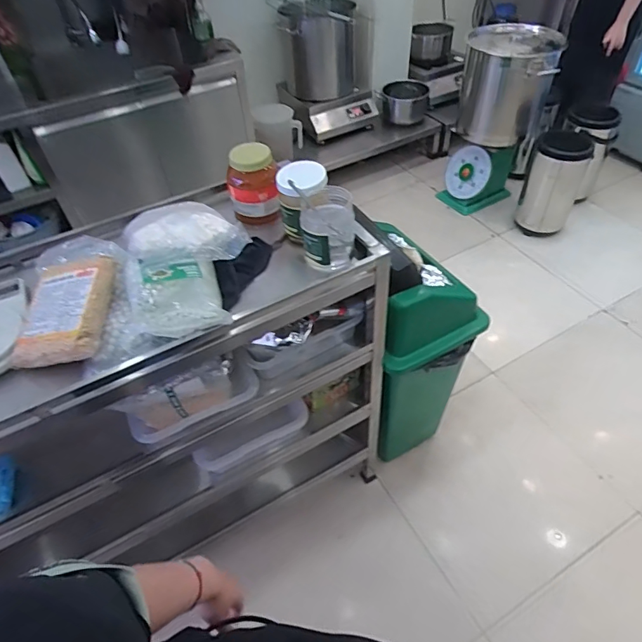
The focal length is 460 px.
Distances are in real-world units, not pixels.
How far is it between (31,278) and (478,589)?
4.409 feet

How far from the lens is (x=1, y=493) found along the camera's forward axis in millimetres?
791

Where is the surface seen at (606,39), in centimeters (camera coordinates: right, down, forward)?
(129.9, -128.2, 211.5)

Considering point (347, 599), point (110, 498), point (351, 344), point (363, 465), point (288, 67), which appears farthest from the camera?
point (288, 67)

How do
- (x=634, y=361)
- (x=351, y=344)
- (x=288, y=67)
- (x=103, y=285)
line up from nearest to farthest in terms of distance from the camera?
(x=103, y=285) < (x=351, y=344) < (x=634, y=361) < (x=288, y=67)

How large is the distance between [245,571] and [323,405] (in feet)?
1.719

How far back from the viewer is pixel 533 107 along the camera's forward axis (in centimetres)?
201.5

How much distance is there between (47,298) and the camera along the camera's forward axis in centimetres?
74.7

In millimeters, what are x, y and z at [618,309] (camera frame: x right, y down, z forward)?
(1184, -44, 1850)

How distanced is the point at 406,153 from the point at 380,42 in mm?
594

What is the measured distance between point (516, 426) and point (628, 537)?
0.419 metres

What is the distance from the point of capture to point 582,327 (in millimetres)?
1811

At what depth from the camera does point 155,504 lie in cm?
97.0

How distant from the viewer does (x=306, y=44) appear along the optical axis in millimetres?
2320

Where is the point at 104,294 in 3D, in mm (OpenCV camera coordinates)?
(-339, -41, 728)

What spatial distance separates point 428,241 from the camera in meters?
2.362

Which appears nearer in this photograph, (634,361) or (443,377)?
(443,377)

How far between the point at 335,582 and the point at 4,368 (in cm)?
104.2

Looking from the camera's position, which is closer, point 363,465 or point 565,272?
point 363,465

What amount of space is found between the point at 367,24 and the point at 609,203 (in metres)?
1.558

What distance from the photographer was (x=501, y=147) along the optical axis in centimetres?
216.6

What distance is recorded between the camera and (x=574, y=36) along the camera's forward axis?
7.344ft

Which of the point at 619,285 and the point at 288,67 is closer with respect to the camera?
the point at 619,285
